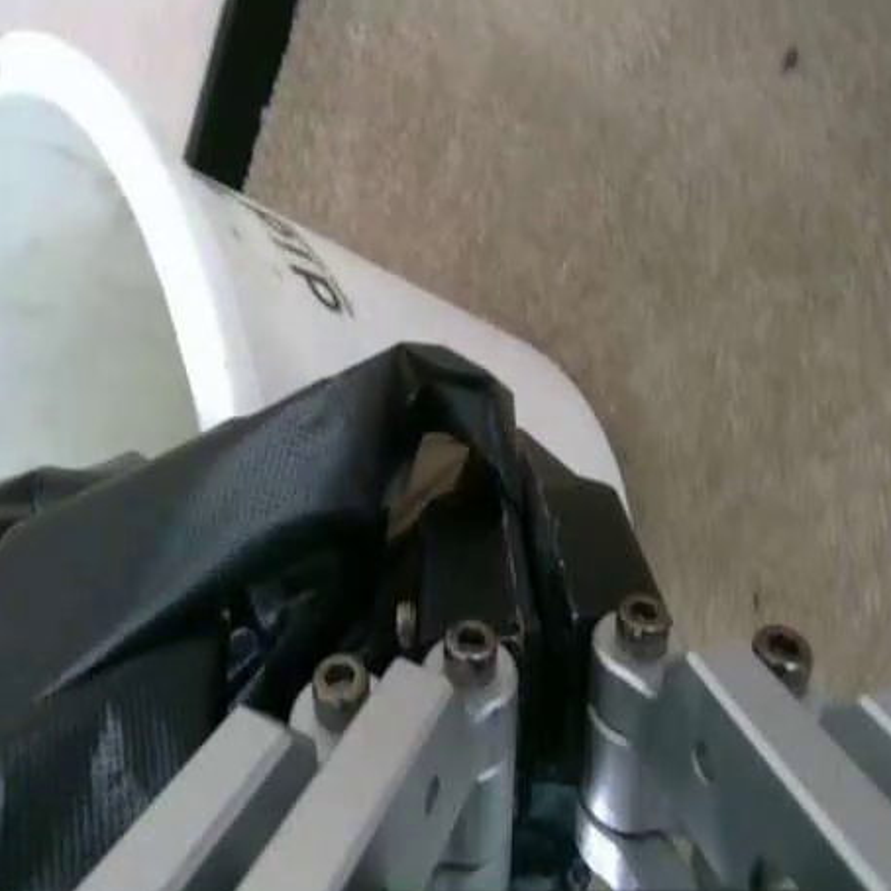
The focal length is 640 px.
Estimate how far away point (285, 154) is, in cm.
47.2
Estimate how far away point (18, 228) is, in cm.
18.9
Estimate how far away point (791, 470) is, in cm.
28.9
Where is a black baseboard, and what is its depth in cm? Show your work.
Position in the image: (238, 85)
Endpoints: (207, 75), (271, 92)
Size in pixels = √((271 - 207)² + (92 - 75)²) = 66 px
True size ≈ 4.6 cm
Distance from the camera = focal length · true size / size in pixels = 640 · 4.6 / 66 = 44.6 cm
